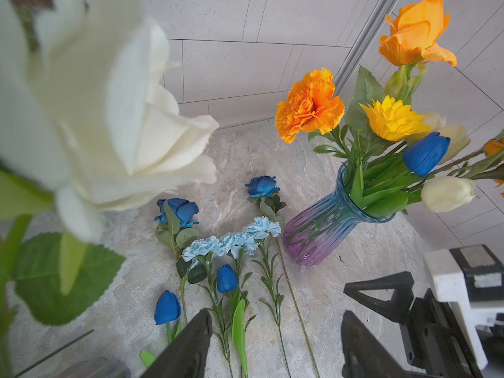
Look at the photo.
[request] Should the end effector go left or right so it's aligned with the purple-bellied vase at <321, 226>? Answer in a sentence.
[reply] Relative to the gripper, the purple-bellied vase at <321, 226> is on the right.
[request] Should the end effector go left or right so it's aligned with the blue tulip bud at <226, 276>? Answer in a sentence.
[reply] Relative to the gripper, the blue tulip bud at <226, 276> is on the left.
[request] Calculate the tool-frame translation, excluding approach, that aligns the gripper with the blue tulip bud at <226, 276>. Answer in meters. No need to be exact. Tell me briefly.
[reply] You'd move 0.09 m to the left and 0.18 m down.
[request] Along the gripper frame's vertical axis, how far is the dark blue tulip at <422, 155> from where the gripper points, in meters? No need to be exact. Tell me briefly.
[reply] It's 0.02 m up in the gripper's frame.
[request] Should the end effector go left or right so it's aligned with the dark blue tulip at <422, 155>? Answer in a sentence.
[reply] Relative to the gripper, the dark blue tulip at <422, 155> is on the right.
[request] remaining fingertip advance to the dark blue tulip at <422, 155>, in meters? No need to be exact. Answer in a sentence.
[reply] Moving straight along its axis, the tool tip reaches the level of the dark blue tulip at <422, 155> after 0.16 m.
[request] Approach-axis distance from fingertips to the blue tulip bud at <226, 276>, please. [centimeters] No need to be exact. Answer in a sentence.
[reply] The approach depth from the fingertips to the blue tulip bud at <226, 276> is about 19 cm.
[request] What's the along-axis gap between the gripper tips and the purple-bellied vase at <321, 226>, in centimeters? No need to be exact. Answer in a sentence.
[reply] Along where the gripper points, the separation between its tips and the purple-bellied vase at <321, 226> is 24 cm.
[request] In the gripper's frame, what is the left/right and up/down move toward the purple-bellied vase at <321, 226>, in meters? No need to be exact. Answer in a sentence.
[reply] Move the gripper 0.07 m to the right and 0.12 m down.
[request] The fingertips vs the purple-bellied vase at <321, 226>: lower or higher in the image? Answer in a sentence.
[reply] In the image, the fingertips appear lower than the purple-bellied vase at <321, 226>.
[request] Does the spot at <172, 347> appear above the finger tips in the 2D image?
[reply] No.
